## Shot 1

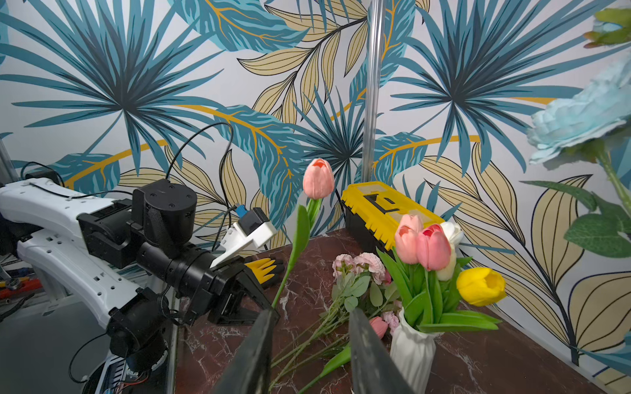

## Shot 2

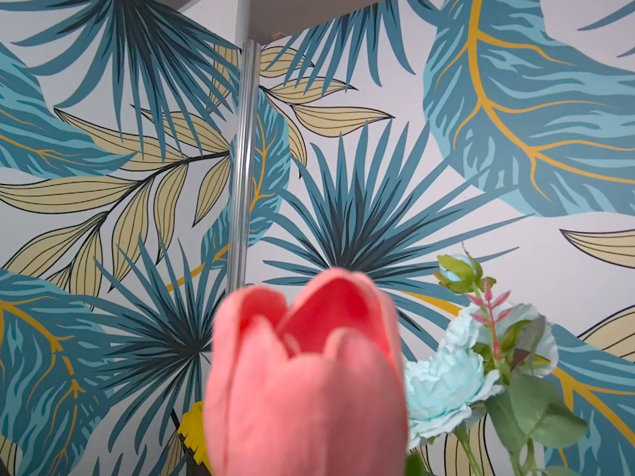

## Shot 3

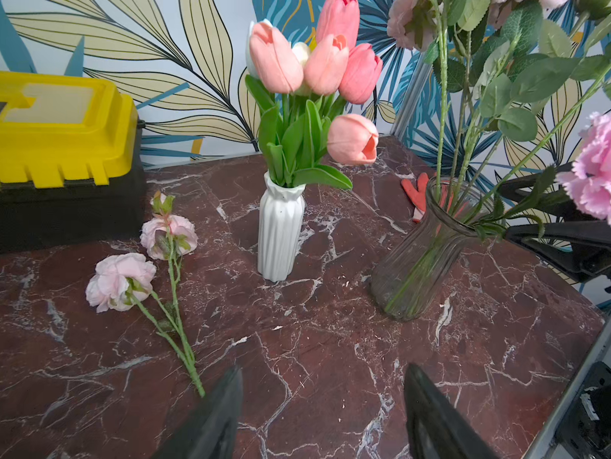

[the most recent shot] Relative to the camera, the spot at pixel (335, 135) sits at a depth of 0.19 meters.
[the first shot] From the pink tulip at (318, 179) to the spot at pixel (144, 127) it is 0.60 meters.
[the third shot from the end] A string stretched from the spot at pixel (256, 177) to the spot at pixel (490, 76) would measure 0.68 meters.
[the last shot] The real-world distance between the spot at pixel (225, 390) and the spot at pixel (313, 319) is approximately 0.34 meters.
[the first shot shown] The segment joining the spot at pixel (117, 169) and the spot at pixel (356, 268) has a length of 0.68 meters.
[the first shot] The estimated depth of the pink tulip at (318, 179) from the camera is 0.22 meters.
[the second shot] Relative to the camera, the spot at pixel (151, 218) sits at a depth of 0.74 meters.
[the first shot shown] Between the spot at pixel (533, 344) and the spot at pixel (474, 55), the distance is 0.63 meters.
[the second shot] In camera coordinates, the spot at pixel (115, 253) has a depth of 0.69 meters.
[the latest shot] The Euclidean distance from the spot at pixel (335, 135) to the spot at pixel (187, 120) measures 0.50 meters.
